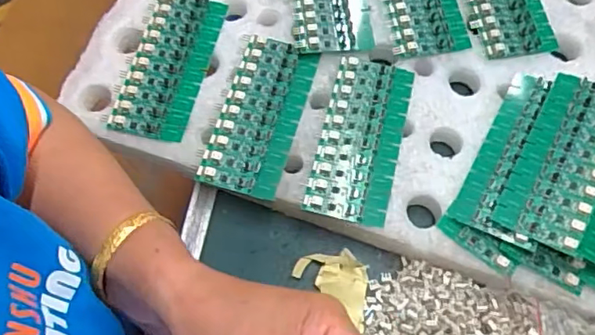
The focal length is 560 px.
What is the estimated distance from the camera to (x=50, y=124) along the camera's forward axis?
1.140 ft

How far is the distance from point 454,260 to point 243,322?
0.672ft

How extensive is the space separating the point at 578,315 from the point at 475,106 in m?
0.174

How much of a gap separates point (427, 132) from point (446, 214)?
0.070 m

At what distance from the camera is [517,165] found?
0.410m

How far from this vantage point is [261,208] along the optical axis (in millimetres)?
455

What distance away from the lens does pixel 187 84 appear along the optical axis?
462 millimetres

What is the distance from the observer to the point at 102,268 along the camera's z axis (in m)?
0.300

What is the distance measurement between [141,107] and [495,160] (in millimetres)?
281

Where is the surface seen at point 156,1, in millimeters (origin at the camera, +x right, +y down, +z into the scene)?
(-126, -148, 497)

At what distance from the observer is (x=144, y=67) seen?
469 mm

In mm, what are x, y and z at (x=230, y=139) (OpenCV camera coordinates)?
(-53, -22, 439)

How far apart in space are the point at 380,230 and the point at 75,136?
8.65 inches

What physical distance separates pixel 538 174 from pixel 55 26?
5.473ft

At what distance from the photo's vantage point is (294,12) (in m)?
0.484

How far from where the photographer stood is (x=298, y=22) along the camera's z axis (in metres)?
0.477

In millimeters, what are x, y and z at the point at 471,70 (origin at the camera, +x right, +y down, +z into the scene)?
(146, -82, 469)

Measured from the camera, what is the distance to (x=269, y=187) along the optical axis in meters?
0.426

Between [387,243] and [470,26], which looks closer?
[387,243]

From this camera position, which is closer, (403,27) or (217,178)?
(217,178)
